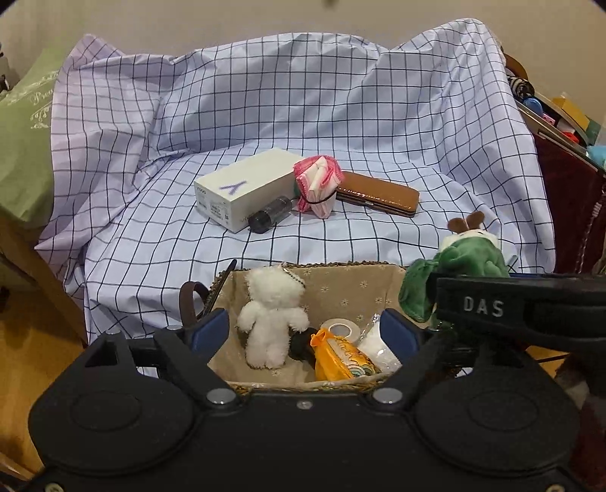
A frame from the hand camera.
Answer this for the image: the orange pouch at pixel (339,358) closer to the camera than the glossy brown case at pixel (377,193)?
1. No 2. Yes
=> 2
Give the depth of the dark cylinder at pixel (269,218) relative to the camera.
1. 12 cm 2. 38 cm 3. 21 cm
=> 2
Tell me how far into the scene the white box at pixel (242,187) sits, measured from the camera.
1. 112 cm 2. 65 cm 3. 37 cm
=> 3
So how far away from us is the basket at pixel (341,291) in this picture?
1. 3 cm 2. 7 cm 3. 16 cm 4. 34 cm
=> 4
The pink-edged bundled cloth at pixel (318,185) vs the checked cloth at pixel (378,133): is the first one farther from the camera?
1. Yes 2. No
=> 2
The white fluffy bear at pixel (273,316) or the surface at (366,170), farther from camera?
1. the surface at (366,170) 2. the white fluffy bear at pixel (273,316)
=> 1
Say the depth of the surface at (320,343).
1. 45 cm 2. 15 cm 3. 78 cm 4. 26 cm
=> 4
